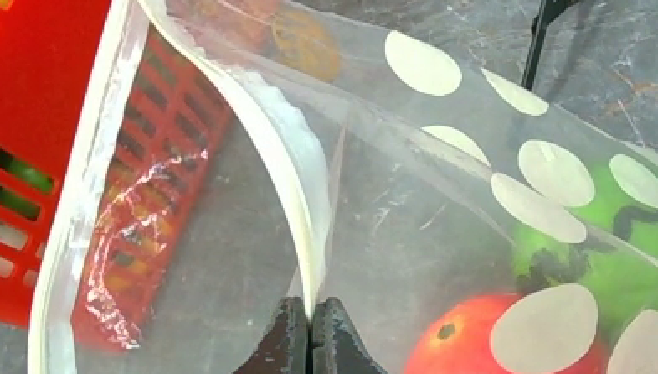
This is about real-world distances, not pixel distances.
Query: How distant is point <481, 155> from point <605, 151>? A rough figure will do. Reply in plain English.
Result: Somewhere around 0.07 m.
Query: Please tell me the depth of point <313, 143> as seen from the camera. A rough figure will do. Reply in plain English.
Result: That's 0.15 m.
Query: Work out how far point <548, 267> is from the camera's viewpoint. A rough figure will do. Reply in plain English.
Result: Estimated at 0.19 m.
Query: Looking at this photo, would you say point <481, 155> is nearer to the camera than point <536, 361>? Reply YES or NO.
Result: NO
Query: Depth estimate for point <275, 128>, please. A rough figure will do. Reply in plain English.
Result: Looks like 0.15 m.
